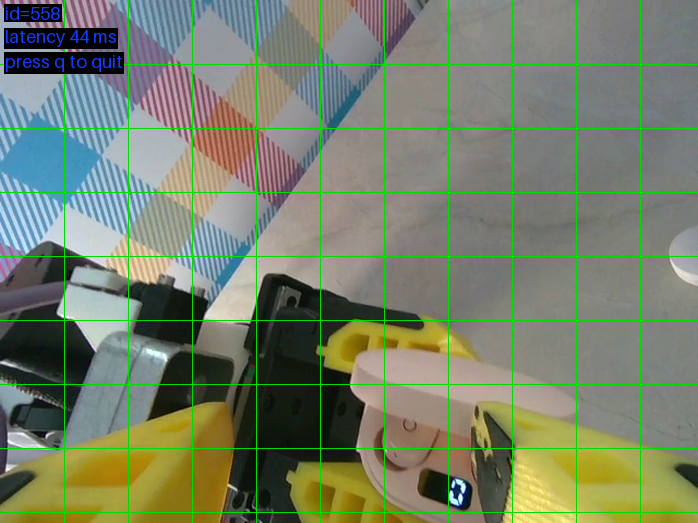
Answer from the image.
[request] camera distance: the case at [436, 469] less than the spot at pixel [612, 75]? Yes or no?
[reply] Yes
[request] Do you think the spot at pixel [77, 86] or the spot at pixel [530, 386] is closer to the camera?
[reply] The spot at pixel [530, 386]
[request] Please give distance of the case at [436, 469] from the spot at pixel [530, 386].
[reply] Roughly 4.5 centimeters
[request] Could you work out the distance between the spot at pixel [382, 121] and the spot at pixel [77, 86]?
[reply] Roughly 41.9 centimeters
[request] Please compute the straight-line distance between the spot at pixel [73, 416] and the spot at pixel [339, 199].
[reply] Roughly 53.0 centimeters
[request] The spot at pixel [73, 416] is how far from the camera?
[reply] Roughly 11.2 centimeters
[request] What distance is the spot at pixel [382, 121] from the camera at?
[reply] Roughly 64.3 centimeters
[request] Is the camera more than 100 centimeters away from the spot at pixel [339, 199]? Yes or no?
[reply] No
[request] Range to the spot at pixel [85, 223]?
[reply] Roughly 62.6 centimeters
